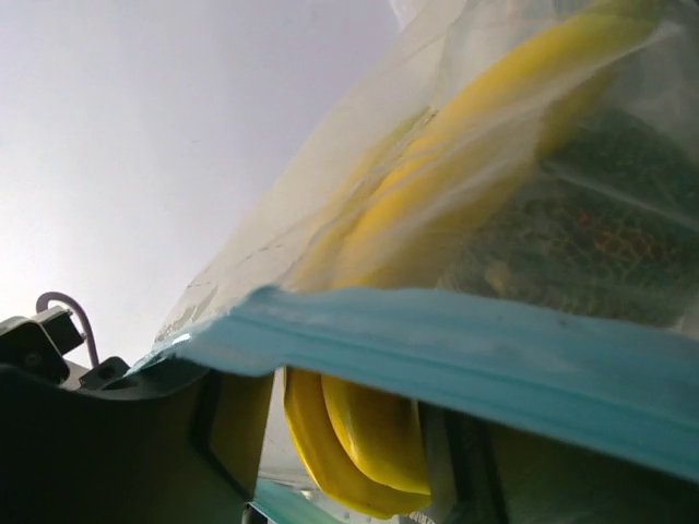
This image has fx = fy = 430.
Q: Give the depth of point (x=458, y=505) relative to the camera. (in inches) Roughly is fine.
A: 3in
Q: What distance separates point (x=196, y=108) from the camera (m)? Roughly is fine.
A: 0.60m
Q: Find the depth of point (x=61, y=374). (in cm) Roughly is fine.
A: 24cm
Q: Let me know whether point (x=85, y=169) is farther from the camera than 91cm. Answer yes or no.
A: No
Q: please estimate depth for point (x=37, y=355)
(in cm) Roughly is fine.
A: 23cm
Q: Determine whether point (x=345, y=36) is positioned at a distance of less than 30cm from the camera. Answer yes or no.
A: No
